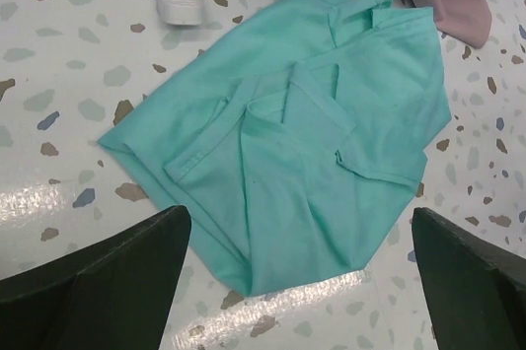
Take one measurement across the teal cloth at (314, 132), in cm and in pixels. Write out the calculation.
Physical size ≈ 21.4 cm
Edge pixels: (228, 33), (393, 224)
Apparent size = √((393 − 228)² + (224 − 33)²) = 252 px
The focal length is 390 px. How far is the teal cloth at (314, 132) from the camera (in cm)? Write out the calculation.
Distance = focal length × physical size ÷ apparent size = 390 × 21.4 ÷ 252 = 33.1 cm
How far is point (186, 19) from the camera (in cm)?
28.7
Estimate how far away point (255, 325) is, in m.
0.285
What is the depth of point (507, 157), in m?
0.425
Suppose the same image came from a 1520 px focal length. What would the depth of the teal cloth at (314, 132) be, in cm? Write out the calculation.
Distance = focal length × physical size ÷ apparent size = 1520 × 21.4 ÷ 252 = 129.1 cm
